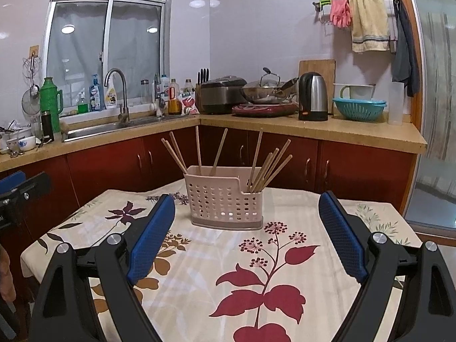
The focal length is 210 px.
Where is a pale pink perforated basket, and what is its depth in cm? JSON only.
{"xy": [219, 202], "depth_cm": 46.1}
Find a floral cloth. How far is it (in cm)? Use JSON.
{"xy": [273, 288], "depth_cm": 29.8}
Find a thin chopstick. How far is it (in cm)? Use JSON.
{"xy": [249, 184], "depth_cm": 44.8}
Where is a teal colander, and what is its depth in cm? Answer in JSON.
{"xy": [357, 110], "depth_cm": 88.5}
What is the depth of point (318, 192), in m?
0.788
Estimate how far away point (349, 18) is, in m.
0.919
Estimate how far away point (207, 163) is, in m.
1.251
